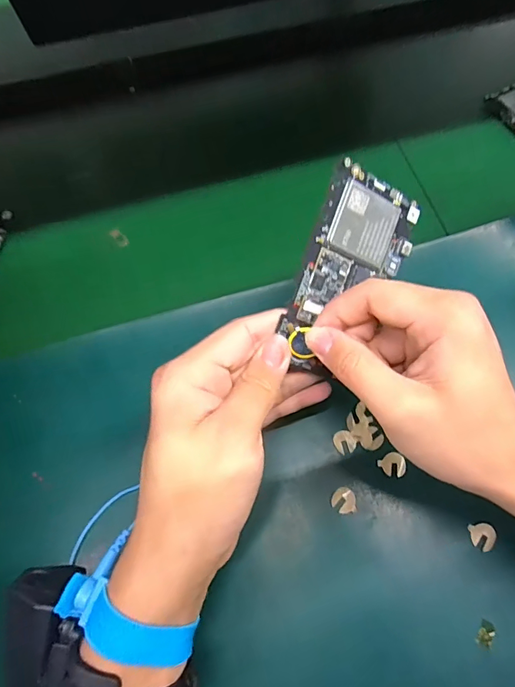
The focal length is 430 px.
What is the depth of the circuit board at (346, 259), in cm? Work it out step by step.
Edges: (382, 180), (312, 373)
Physical size ≈ 12.4 cm
Size in pixels = √((382 - 312)² + (373 - 180)²) = 205 px
Depth = focal length · physical size / size in pixels = 430 · 12.4 / 205 = 26.0 cm
